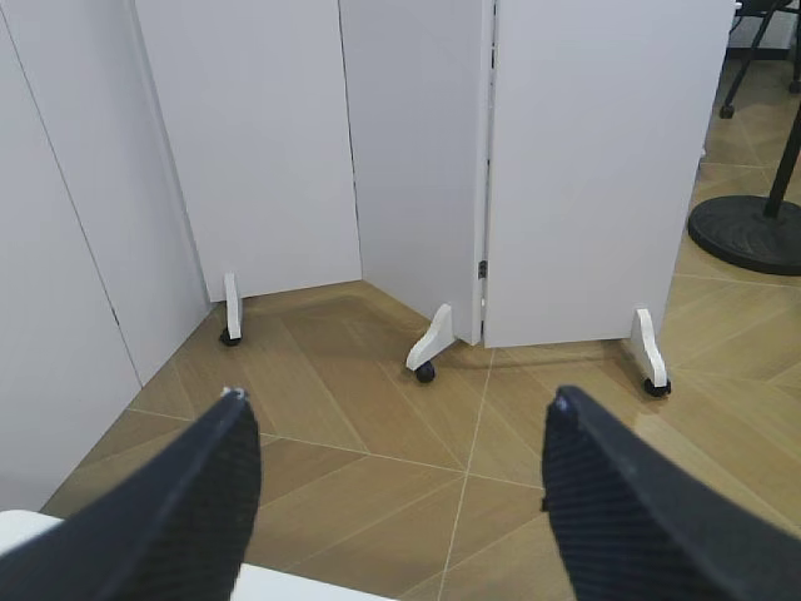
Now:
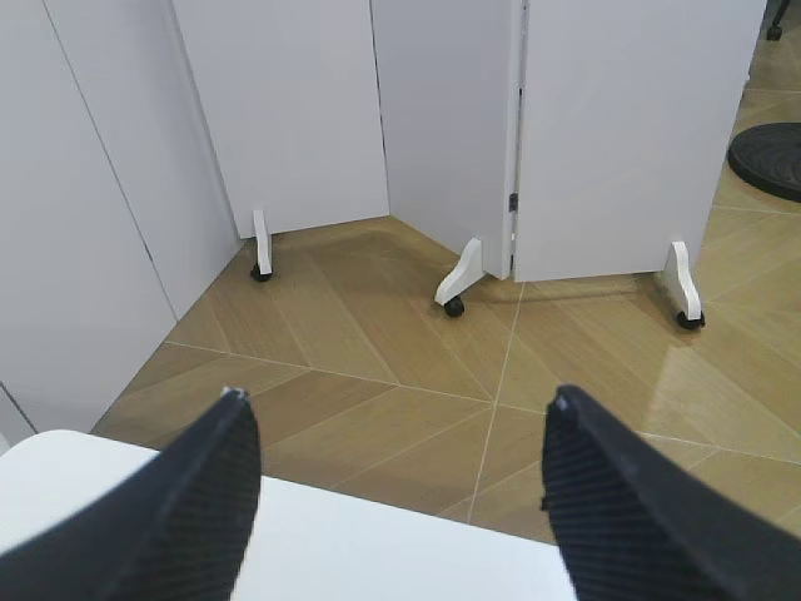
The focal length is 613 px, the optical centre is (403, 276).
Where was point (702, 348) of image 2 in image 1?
[669, 415]
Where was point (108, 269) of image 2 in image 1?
[72, 334]
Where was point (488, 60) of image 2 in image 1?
[457, 135]
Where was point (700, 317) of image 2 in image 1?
[666, 384]
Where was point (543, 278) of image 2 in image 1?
[513, 344]
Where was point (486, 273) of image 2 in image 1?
[457, 338]
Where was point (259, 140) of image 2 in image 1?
[233, 206]
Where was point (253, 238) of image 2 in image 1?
[223, 302]
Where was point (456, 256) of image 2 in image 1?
[427, 321]
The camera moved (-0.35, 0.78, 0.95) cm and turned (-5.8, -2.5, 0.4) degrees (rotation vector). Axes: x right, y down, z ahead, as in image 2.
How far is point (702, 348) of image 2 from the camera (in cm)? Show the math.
Same point in image 1: (669, 415)
Lens distortion: small
Without the rotation = (669, 415) rotated by (5.8, 2.5, -0.4) degrees = (697, 351)
Disparity in x = 697 − 702 = -5 px, too small to triangulate
Estimated depth ≈ 126.1 cm
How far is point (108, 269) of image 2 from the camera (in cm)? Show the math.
Same point in image 1: (72, 334)
Lens distortion: small
Without the rotation = (72, 334) rotated by (5.8, 2.5, -0.4) degrees = (107, 273)
Disparity in y = 273 − 269 = 4 px, too small to triangulate
Estimated depth ≈ 118.8 cm
